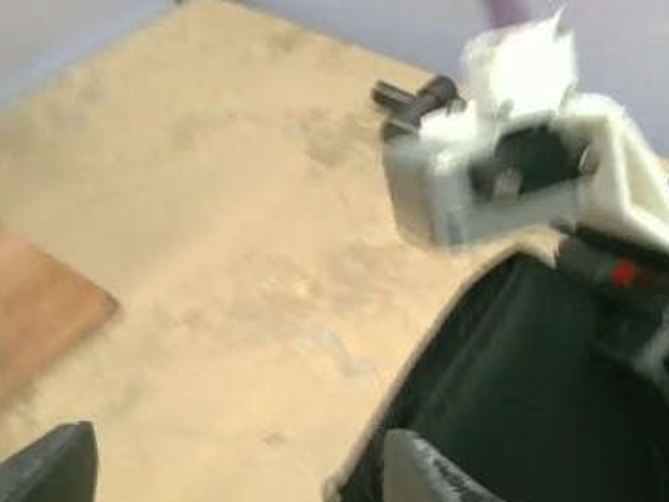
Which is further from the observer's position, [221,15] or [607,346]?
[221,15]

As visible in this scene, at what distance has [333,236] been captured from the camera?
63.5 cm

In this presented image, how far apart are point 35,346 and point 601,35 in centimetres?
54.1

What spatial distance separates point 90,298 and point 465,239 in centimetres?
43.0

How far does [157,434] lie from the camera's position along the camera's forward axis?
1.626 feet

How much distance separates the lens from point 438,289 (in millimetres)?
596

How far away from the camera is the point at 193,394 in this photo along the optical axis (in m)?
0.519

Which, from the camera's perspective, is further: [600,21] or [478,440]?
[600,21]

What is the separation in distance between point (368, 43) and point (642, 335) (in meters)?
0.731

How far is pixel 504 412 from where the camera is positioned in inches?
7.80

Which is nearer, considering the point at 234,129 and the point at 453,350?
the point at 453,350

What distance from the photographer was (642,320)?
0.191m

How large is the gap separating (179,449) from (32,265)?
20.0cm

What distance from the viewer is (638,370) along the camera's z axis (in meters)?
0.188

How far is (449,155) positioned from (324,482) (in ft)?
1.103

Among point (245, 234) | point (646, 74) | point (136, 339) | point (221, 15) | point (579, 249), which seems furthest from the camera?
point (221, 15)

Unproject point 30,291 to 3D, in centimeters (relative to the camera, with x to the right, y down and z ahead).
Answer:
(-22.5, 3.0, 56.7)

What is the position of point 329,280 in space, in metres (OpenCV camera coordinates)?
(-0.005, 0.023, 0.600)

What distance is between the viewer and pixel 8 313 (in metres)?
0.551

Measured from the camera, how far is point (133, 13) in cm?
88.5

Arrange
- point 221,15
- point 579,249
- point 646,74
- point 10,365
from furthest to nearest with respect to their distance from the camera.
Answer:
1. point 221,15
2. point 646,74
3. point 10,365
4. point 579,249

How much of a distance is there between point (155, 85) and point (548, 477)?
0.669m

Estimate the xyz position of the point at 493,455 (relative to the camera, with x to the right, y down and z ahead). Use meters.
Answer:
(0.040, 0.051, 0.198)
